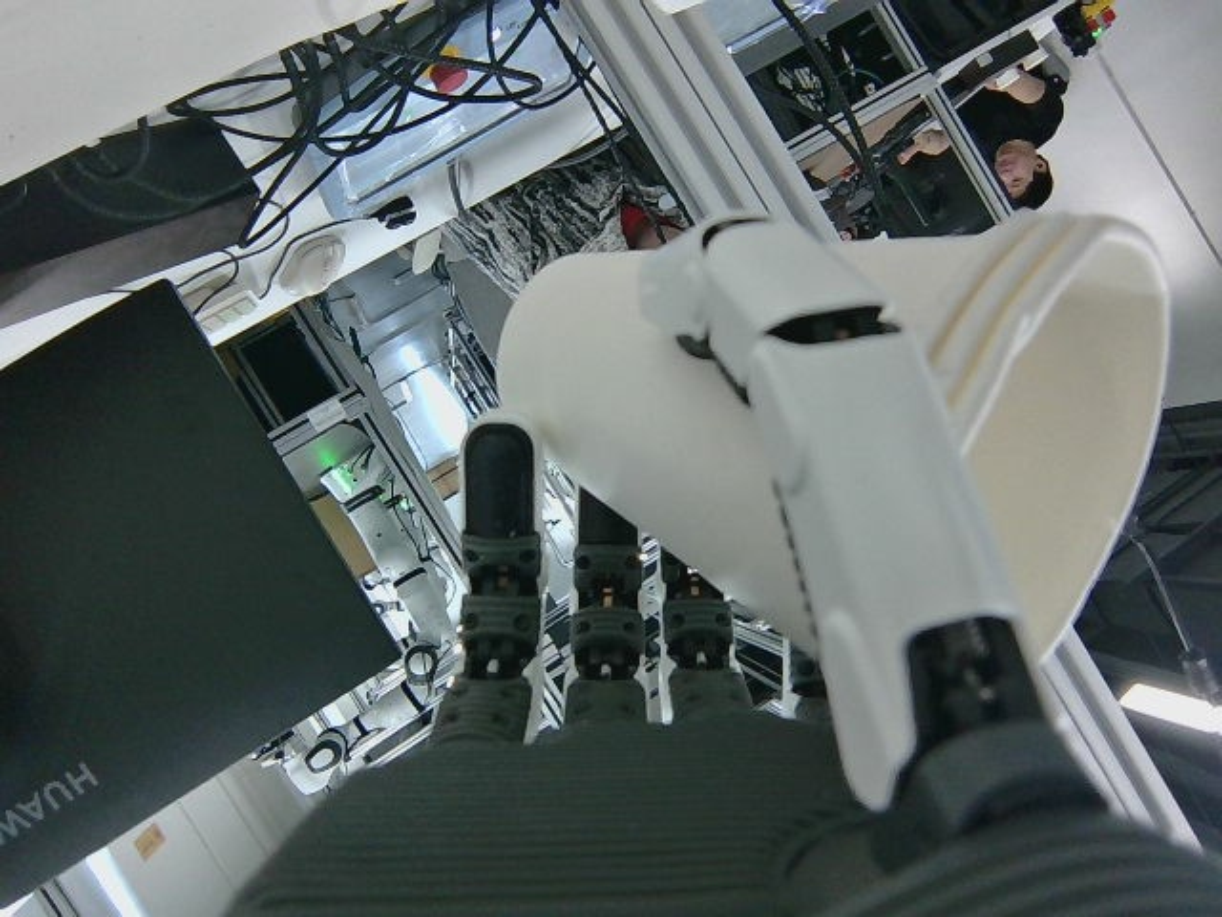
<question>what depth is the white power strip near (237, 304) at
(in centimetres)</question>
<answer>101.0cm</answer>
